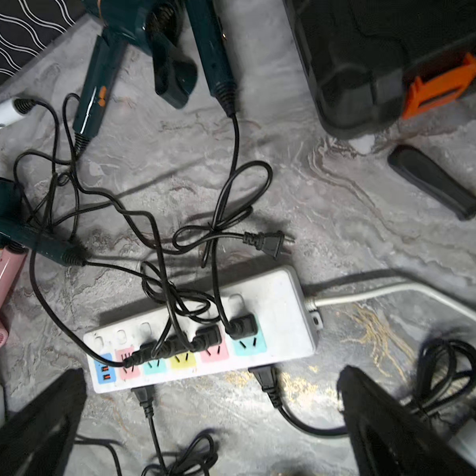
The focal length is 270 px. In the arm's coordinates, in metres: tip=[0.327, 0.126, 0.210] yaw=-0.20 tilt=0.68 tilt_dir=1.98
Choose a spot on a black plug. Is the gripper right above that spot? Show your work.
Black plug: at (264, 372)
Spot straight below the gripper: (293, 306)
Offset right in the picture ~ -0.031 m
Offset up in the picture ~ -0.067 m
Picture right, in the arm's axes = (cos(yaw), sin(yaw)) = (cos(-0.20), sin(-0.20)) = (0.980, -0.199)
Picture up, in the arm's axes = (-sin(yaw), cos(yaw)) = (0.199, 0.980)
Move = offset right * picture right + offset up * picture up = -0.031 * (0.980, -0.199) + (-0.067) * (0.199, 0.980) = (-0.044, -0.059) m
Goal = tip + move = (0.327, 0.126) + (-0.044, -0.059) = (0.283, 0.067) m
Distance to move = sqrt((-0.044)**2 + (-0.059)**2) = 0.074 m
Lined up (within 0.02 m)? 0.074 >= 0.02, so no
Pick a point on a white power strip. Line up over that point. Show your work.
White power strip: at (267, 296)
Spot straight below the gripper: (293, 306)
Offset right in the picture ~ -0.025 m
Offset up in the picture ~ 0.006 m
Picture right, in the arm's axes = (cos(yaw), sin(yaw)) = (cos(-0.20), sin(-0.20)) = (0.980, -0.199)
Picture up, in the arm's axes = (-sin(yaw), cos(yaw)) = (0.199, 0.980)
Move = offset right * picture right + offset up * picture up = -0.025 * (0.980, -0.199) + 0.006 * (0.199, 0.980) = (-0.023, 0.011) m
Goal = tip + move = (0.327, 0.126) + (-0.023, 0.011) = (0.304, 0.137) m
Distance to move = sqrt((-0.023)**2 + 0.011**2) = 0.025 m
Lined up to begin with (within 0.02 m)? 0.025 >= 0.02, so no
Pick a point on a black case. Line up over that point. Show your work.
Black case: at (367, 43)
Spot straight below the gripper: (293, 306)
Offset right in the picture ~ 0.062 m
Offset up in the picture ~ 0.180 m
Picture right, in the arm's axes = (cos(yaw), sin(yaw)) = (cos(-0.20), sin(-0.20)) = (0.980, -0.199)
Picture up, in the arm's axes = (-sin(yaw), cos(yaw)) = (0.199, 0.980)
Move = offset right * picture right + offset up * picture up = 0.062 * (0.980, -0.199) + 0.180 * (0.199, 0.980) = (0.097, 0.164) m
Goal = tip + move = (0.327, 0.126) + (0.097, 0.164) = (0.424, 0.290) m
Distance to move = sqrt(0.097**2 + 0.164**2) = 0.191 m
Lined up to begin with (within 0.02 m)? 0.191 >= 0.02, so no
